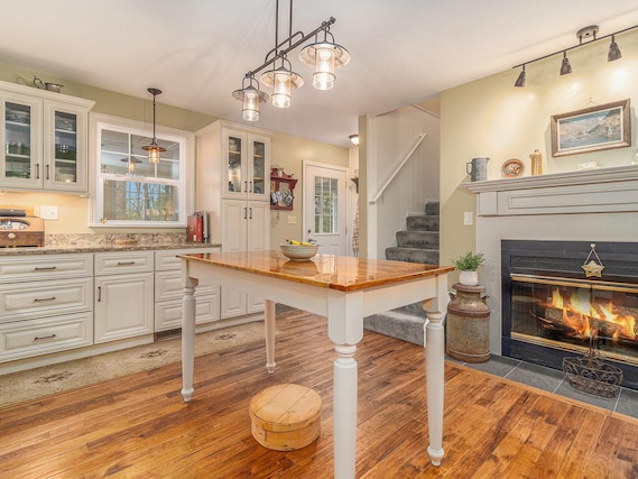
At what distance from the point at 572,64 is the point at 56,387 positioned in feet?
14.8

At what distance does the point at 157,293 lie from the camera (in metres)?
3.28

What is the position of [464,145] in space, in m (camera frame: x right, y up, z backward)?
(1.41, 0.91, -3.24)

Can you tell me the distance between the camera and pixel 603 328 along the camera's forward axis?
2499mm

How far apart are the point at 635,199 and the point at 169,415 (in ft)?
10.9

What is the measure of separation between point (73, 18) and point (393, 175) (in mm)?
3354

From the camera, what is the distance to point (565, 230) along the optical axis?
260cm

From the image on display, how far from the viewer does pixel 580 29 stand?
232 centimetres

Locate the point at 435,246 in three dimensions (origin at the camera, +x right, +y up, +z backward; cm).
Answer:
(147, -8, -420)

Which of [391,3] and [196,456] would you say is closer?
[196,456]

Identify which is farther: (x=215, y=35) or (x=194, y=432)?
(x=215, y=35)

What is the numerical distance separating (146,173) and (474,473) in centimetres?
385

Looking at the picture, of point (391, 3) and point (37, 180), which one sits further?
point (37, 180)

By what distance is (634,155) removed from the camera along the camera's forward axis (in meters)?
2.32

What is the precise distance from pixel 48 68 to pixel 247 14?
2.06 meters

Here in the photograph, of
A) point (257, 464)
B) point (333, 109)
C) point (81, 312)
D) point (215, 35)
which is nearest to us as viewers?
point (257, 464)

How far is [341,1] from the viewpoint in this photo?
2048 mm

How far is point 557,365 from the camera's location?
2.63 m

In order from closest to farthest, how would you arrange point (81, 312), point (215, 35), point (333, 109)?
point (215, 35), point (81, 312), point (333, 109)

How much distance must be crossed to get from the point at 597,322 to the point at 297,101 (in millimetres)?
3391

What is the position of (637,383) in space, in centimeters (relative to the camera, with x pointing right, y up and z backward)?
(220, -99, -230)

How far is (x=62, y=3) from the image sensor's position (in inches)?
82.5

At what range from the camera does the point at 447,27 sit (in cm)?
232
